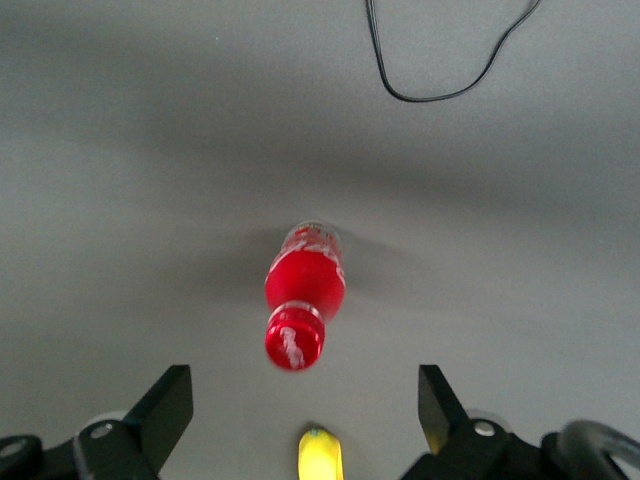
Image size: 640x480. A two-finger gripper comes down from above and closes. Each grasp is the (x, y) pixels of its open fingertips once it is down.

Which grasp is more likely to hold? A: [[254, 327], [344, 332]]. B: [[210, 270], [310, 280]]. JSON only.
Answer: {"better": "A", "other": "slips"}

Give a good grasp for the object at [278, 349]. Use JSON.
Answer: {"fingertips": [[252, 309], [344, 326]]}

